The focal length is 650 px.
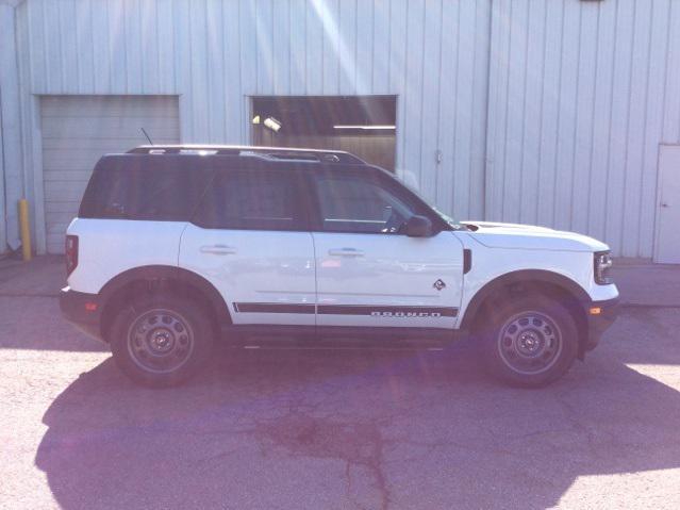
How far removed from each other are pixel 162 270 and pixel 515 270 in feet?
9.32

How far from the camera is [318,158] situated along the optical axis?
5.59m

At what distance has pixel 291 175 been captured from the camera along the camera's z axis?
5.41 m

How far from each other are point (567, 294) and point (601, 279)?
317 mm

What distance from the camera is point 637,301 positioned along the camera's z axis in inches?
350

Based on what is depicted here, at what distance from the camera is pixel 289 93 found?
11915 millimetres

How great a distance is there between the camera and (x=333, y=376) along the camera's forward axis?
5711 mm

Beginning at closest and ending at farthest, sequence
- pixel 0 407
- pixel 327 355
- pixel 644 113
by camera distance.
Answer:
pixel 0 407 < pixel 327 355 < pixel 644 113

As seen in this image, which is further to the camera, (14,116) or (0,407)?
(14,116)

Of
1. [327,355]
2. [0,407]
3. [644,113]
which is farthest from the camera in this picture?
[644,113]

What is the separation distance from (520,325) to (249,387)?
2.30 meters

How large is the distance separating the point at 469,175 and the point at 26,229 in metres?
8.15

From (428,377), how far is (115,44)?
928 centimetres

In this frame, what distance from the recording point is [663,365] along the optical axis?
613 cm

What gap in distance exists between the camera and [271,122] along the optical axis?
17017 millimetres

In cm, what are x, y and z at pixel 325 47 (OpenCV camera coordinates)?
(-27, -374, 1174)

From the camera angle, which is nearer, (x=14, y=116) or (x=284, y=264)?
(x=284, y=264)

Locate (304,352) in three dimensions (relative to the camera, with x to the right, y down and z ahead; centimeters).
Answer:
(-35, 97, 644)

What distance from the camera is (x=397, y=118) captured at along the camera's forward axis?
11.8m

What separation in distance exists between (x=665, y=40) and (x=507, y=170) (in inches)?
137

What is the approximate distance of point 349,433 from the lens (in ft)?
14.5

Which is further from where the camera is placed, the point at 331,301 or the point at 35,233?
the point at 35,233

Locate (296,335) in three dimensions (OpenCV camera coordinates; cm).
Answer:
(-36, 66, 533)
